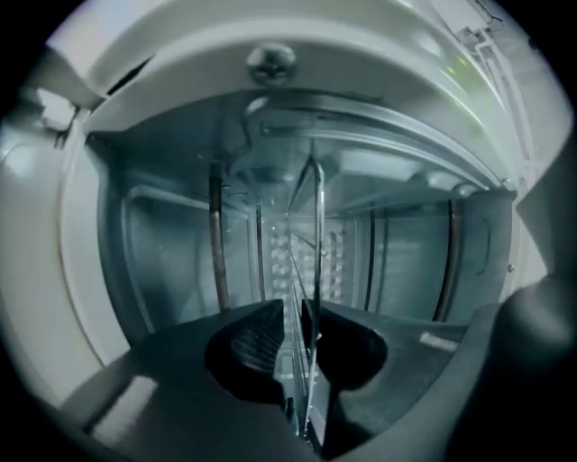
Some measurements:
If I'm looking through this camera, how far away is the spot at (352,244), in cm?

Roughly 25.6 cm.

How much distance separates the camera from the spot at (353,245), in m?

0.255 m from the camera.

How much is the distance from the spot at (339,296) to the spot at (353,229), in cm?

It's about 14.3 cm.

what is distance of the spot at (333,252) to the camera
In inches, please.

About 10.3 in from the camera.

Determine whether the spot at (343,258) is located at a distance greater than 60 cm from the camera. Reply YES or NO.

NO.

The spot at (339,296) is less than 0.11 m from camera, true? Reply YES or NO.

NO.

